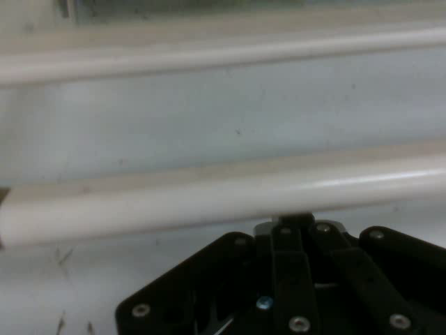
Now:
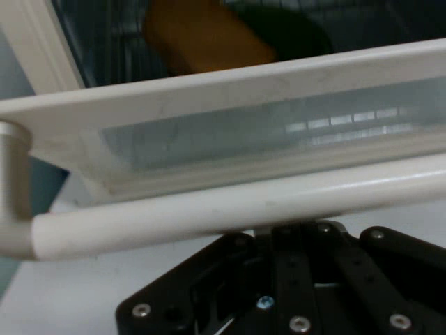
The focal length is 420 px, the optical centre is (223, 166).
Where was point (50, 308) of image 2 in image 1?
out of view
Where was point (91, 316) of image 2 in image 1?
[22, 99]
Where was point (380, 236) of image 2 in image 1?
on the gripper
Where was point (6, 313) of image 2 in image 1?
out of view
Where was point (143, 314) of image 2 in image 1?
on the gripper
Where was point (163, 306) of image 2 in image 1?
on the gripper
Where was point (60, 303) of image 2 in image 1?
out of view
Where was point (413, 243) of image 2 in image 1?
on the gripper
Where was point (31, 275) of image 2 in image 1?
out of view
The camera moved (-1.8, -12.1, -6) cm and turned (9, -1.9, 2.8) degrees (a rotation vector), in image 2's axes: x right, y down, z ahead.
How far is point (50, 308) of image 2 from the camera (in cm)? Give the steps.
Same point in image 1: out of view, so can't triangulate
Depth by eye: about 36.8 cm
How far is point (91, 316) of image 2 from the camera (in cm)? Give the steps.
Same point in image 1: (22, 99)
Lens distortion: small
Corrected for the turn = (22, 99) rotated by (-9, 1.9, -2.8) degrees = (40, 175)
Disparity in y = 175 - 316 = -141 px
Pixels from centre = 175 - 166 = 9 px
Depth = (focal length * move down - pixels from centre * move ahead) / disparity = (420 * (-12.1) - 9 * (-6)) / (-141) = (-5082 - (-54)) / (-141) = -5028 / (-141) = 35.7 cm
